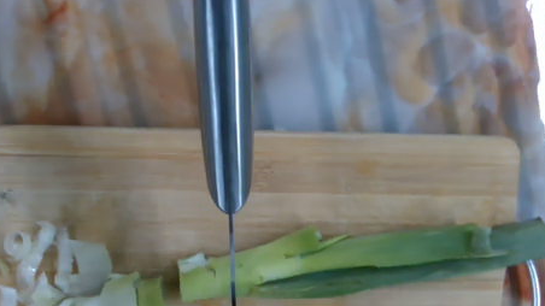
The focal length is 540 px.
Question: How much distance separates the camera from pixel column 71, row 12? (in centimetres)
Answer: around 34.2 cm

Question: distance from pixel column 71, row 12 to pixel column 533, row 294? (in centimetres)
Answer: around 36.4 cm

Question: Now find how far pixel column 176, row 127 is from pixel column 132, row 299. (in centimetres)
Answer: around 11.3 cm

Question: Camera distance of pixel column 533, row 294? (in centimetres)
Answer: around 38.8 cm

